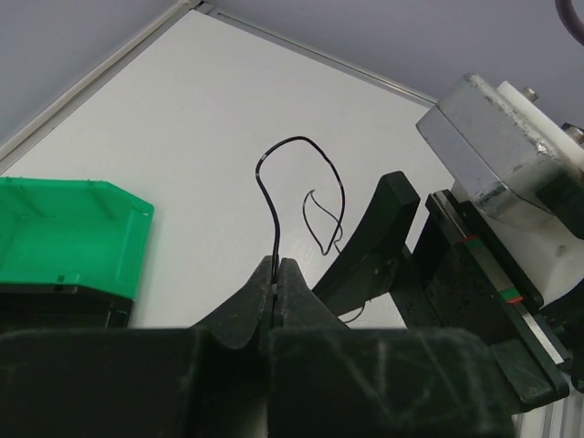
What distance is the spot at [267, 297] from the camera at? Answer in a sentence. Its depth is about 9.8 centimetres.
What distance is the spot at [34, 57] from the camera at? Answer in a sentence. Its depth is about 49.9 centimetres.
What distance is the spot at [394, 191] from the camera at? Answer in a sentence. Its depth is about 15.5 centimetres.
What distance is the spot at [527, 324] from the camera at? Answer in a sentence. Its depth is about 11.9 centimetres.
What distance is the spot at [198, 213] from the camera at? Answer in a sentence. Its depth is about 48.0 centimetres.
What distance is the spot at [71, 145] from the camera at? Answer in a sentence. Its depth is about 51.3 centimetres.
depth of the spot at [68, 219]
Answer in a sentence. The spot at [68, 219] sits about 45.2 centimetres away.
